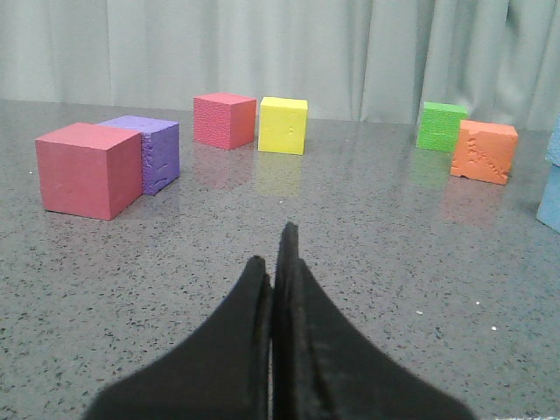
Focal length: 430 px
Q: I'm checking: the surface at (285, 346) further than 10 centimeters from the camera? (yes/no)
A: no
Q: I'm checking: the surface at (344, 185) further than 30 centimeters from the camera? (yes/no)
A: yes
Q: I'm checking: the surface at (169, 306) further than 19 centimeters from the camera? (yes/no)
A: yes
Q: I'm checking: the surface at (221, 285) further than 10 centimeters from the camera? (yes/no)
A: yes
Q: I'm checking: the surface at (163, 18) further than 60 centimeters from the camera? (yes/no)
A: yes
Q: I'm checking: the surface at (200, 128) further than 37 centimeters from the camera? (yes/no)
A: yes
